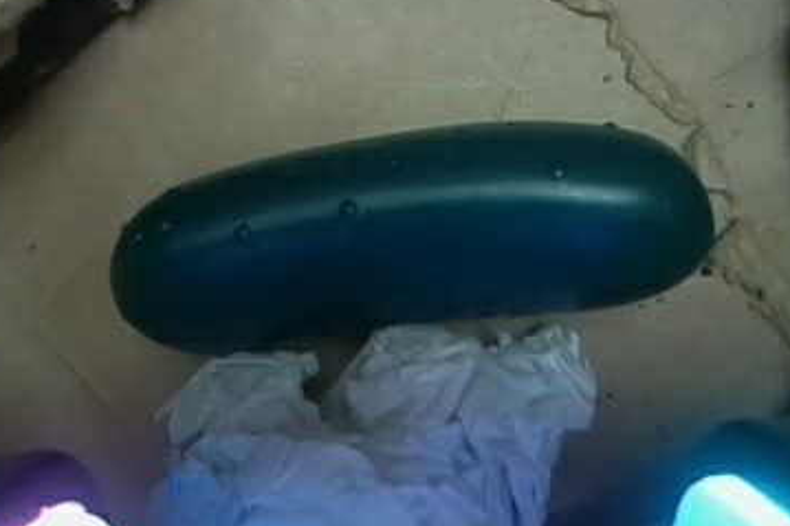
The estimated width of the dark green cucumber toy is 1 inch.
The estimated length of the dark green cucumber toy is 3 inches.
